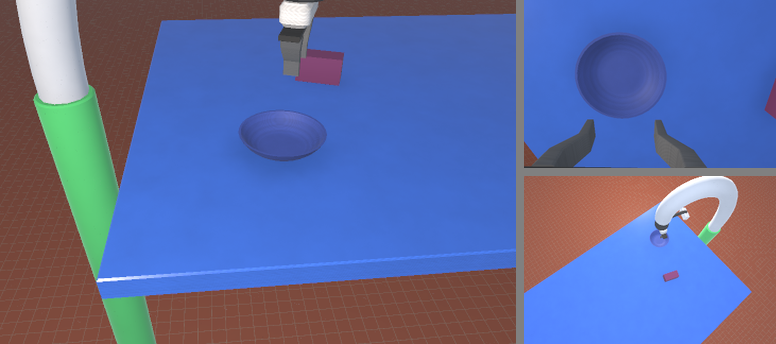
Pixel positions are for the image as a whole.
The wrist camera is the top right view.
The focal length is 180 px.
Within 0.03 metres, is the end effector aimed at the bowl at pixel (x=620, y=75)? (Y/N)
Y
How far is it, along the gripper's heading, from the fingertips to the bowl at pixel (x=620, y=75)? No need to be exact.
About 0.11 metres along the axis.
